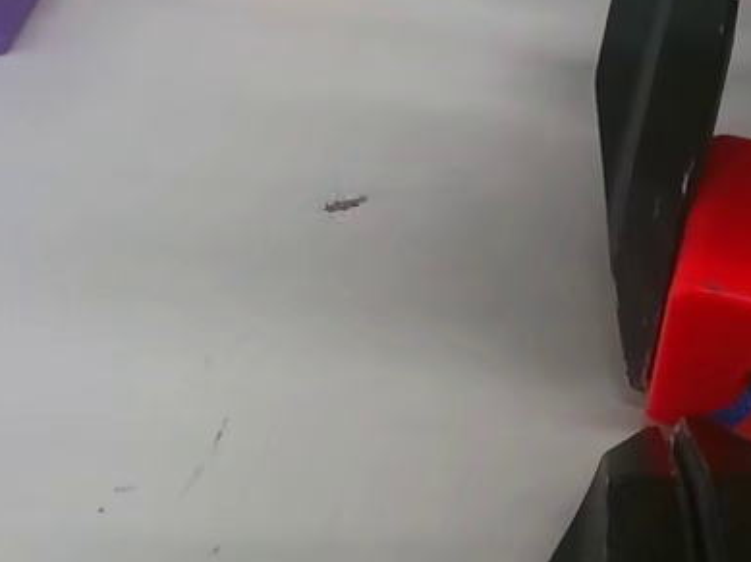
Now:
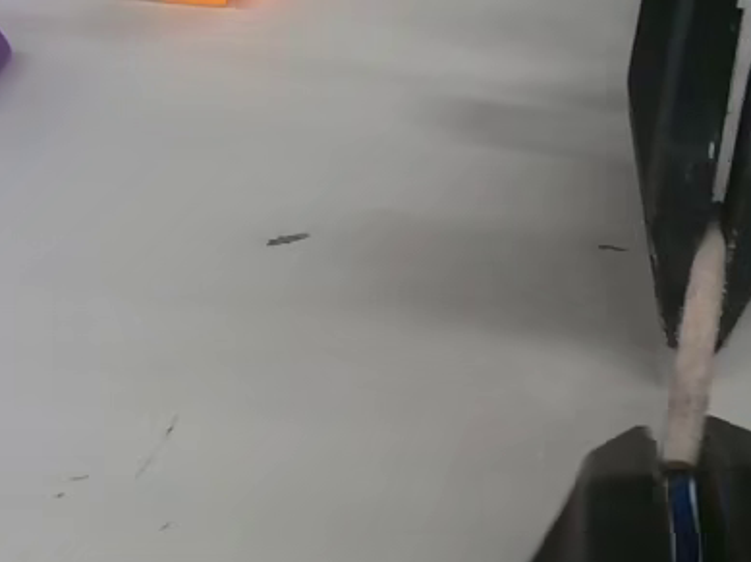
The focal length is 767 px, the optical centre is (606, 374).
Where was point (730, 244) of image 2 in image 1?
moved
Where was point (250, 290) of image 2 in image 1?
[299, 269]
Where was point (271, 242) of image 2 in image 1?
[326, 207]
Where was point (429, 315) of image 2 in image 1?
[499, 304]
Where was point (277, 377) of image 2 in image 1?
[329, 377]
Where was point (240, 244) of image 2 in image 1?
[289, 212]
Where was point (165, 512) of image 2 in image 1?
[208, 538]
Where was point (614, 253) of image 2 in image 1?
hidden
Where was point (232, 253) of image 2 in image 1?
[280, 224]
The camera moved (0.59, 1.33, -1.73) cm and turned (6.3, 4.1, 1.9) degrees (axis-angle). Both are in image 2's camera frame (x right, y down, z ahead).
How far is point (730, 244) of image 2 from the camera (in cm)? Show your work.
Match in image 1: it moved, so can't triangulate
Depth ≈ 11.7 cm
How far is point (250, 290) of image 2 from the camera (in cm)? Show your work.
Match in image 1: (299, 269)
Lens distortion: small
Without the rotation = (299, 269) rotated by (-6.3, -4.1, -1.9) degrees = (234, 363)
Shift in y = 363 - 290 = 73 px
Pixels from centre = 363 - 374 = -11 px
Depth = (focal length · move down - pixels from centre · move ahead) / shift = (767 · 1.33 - (-11) · (-1.73)) / 73 = (1020.11 - 19.03) / 73 = 1001.08 / 73 = 13.7 cm
